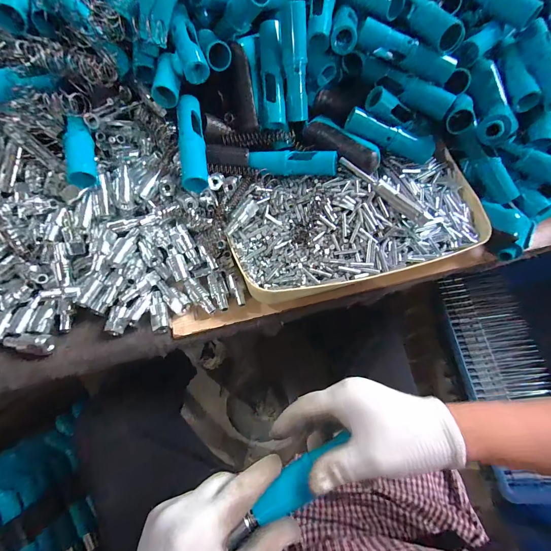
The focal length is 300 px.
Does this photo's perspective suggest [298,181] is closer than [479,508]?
Yes

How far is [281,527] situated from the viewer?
22.6cm

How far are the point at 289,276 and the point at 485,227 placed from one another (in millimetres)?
278

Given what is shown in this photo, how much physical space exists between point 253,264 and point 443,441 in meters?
0.245

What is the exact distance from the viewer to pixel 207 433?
2.920 feet

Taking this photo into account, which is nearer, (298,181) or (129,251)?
(129,251)

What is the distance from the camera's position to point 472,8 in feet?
1.422

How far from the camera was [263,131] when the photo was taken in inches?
16.03

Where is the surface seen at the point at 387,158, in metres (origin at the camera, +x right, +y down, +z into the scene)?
(0.161, -0.169, 0.426)

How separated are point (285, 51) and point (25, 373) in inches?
19.72

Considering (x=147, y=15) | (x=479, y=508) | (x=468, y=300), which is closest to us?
(x=147, y=15)

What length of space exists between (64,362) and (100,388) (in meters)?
0.348

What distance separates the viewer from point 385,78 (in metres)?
0.393

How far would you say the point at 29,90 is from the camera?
347 millimetres

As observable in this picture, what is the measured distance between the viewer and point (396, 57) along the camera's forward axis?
0.373m

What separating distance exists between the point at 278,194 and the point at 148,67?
23.2cm

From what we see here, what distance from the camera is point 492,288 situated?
2.067 feet

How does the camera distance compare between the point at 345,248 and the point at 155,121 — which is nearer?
the point at 345,248

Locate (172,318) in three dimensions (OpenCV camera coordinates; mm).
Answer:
(-126, 53, 364)

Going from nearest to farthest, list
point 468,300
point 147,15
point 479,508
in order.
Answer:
point 147,15, point 468,300, point 479,508

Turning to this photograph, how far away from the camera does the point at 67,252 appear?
0.363 meters

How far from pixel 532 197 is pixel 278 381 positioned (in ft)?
2.593

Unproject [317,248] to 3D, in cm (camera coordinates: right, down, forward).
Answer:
(5.1, -3.2, 35.9)
